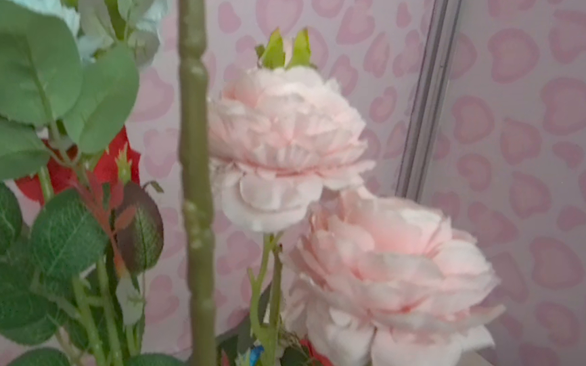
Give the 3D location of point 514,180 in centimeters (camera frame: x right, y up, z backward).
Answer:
(31.5, 0.5, -75.0)

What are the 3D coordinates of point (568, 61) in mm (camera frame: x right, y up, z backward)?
(347, 151, -667)

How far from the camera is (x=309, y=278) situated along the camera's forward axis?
174mm

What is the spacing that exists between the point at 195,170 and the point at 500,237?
785mm

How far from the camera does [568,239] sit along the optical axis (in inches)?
28.01

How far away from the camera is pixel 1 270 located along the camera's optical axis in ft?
0.501

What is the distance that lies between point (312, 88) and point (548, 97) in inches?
24.34

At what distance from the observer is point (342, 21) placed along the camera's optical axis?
658 mm

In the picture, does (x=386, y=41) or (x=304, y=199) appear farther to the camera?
(x=386, y=41)

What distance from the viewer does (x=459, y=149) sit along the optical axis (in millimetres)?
804

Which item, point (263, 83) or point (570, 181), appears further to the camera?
point (570, 181)

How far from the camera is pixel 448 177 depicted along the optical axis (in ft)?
2.719

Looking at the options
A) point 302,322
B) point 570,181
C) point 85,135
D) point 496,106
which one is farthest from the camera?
point 496,106

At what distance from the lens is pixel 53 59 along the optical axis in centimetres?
14.2

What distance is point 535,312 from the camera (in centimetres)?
76.4

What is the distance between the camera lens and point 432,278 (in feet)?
0.525

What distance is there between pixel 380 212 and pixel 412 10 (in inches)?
24.84

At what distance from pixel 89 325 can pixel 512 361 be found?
77.8 cm

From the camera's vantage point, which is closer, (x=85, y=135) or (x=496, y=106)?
(x=85, y=135)

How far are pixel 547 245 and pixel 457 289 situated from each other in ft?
2.106

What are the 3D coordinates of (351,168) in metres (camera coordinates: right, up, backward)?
(0.020, 0.006, -0.181)

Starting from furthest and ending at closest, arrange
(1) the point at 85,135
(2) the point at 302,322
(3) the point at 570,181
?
1. (3) the point at 570,181
2. (2) the point at 302,322
3. (1) the point at 85,135

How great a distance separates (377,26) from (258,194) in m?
0.591
